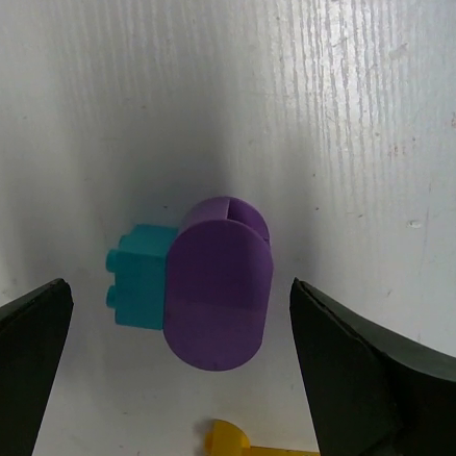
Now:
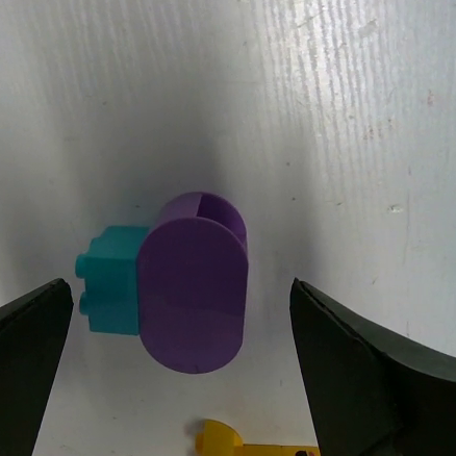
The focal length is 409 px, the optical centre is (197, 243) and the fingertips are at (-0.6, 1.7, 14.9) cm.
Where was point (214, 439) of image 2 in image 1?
[223, 439]
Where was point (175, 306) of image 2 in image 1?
[200, 303]
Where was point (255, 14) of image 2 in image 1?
[293, 32]
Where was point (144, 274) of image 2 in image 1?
[172, 271]
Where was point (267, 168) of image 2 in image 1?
[293, 177]
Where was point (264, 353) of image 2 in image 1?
[278, 355]
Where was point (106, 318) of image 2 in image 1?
[133, 311]
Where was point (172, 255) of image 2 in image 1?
[201, 254]
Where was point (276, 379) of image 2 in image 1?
[287, 382]
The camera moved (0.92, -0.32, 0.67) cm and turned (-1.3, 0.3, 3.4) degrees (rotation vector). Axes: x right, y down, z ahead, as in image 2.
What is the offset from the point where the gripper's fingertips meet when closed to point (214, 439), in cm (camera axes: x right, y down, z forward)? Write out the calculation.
In image 1: (223, 439)
Lens distortion: small
With the camera's turn undone = (223, 439) rotated by (1.3, -0.3, -3.4) degrees = (232, 426)
Disparity in x = 232 - 214 = 18 px
Pixels from centre = 232 - 197 = 35 px
Depth = (focal length * move right - pixels from centre * move ahead) / disparity = (409 * 0.92 - 35 * 0.67) / 18 = (376.28 - 23.45) / 18 = 352.83 / 18 = 19.6 cm
Right of the camera = (x - centre x) * depth / focal length = (214 - 197) * 19.6 / 409 = 0.8 cm
Down from the camera = (y - centre y) * depth / focal length = (439 - 243) * 19.6 / 409 = 9.4 cm
From the fingertips = (right, down, depth) - fingertips = (0.8, 9.4, 19.6) - (-0.6, 1.7, 14.9) = (1.4, 7.7, 4.7) cm
Would closing now pinch that exact spot? no
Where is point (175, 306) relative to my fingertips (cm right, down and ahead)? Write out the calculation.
In image 1: (200, 303)
Lens distortion: small
With the camera's turn undone = (200, 303) rotated by (1.3, -0.3, -3.4) degrees = (201, 293)
Disparity in x = 201 - 175 = 26 px
Pixels from centre = 201 - 197 = 4 px
Depth = (focal length * move right - pixels from centre * move ahead) / disparity = (409 * 0.92 - 4 * 0.67) / 26 = (376.28 - 2.68) / 26 = 373.6 / 26 = 14.4 cm
Right of the camera = (x - centre x) * depth / focal length = (175 - 197) * 14.4 / 409 = -0.8 cm
Down from the camera = (y - centre y) * depth / focal length = (306 - 243) * 14.4 / 409 = 2.2 cm
From the fingertips = (right, down, depth) - fingertips = (-0.8, 2.2, 14.4) - (-0.6, 1.7, 14.9) = (-0.2, 0.5, -0.5) cm
Would closing now pinch that exact spot? yes
